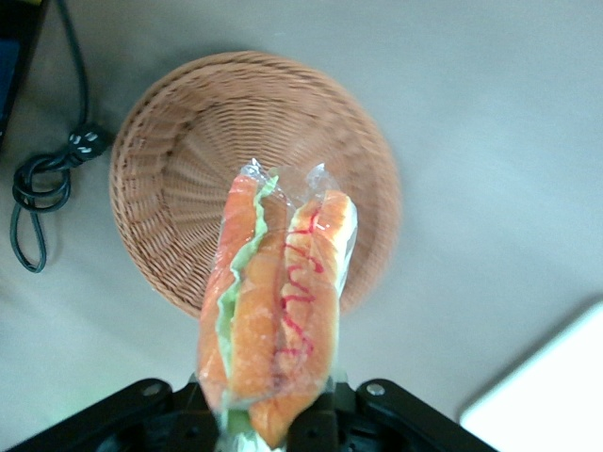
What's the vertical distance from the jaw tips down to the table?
about 10.4 inches
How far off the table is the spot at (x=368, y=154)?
about 2.2 inches
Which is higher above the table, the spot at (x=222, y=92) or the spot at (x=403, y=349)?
the spot at (x=222, y=92)
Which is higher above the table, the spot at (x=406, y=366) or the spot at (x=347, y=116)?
the spot at (x=347, y=116)
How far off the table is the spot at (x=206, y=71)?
about 2.3 inches
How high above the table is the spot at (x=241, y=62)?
about 2.2 inches
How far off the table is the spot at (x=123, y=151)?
about 2.2 inches
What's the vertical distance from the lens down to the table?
about 15.6 inches
